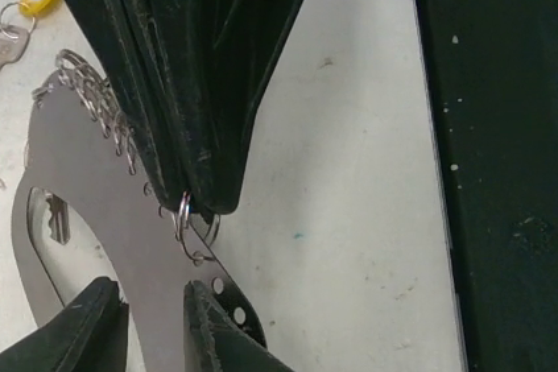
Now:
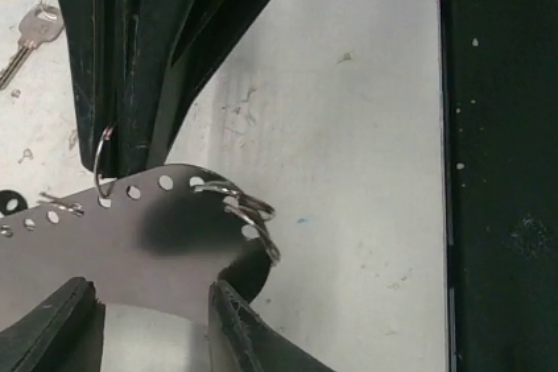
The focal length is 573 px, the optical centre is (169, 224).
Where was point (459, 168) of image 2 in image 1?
[454, 169]
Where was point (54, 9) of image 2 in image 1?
[15, 28]
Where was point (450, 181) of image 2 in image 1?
[446, 183]
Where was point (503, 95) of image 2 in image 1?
[489, 92]
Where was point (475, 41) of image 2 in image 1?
[455, 38]
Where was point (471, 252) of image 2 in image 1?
[475, 256]
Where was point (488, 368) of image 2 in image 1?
out of view
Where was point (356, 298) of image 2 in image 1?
[364, 313]
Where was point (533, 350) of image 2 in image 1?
[549, 352]
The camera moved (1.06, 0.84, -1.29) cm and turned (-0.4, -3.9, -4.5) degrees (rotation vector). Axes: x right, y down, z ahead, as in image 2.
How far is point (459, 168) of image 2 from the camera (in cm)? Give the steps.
Match in image 1: (454, 169)
Lens distortion: small
Corrected for the turn = (454, 169) rotated by (0.4, 3.9, 4.5) degrees = (508, 188)
Shift in x = 508 − 459 = 49 px
Pixels from centre = 508 − 169 = 339 px
Depth = (focal length × move right − pixels from centre × move ahead) / shift = (573 × 1.06 − 339 × (-1.29)) / 49 = (607.38 − (-437.31)) / 49 = 1044.69 / 49 = 21.3 cm
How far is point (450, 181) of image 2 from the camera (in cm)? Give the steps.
Match in image 1: (446, 183)
Lens distortion: small
Corrected for the turn = (446, 183) rotated by (0.4, 3.9, 4.5) degrees = (499, 202)
Shift in x = 499 − 450 = 49 px
Pixels from centre = 499 − 169 = 330 px
Depth = (focal length × move right − pixels from centre × move ahead) / shift = (573 × 1.06 − 330 × (-1.29)) / 49 = (607.38 − (-425.7)) / 49 = 1033.08 / 49 = 21.1 cm
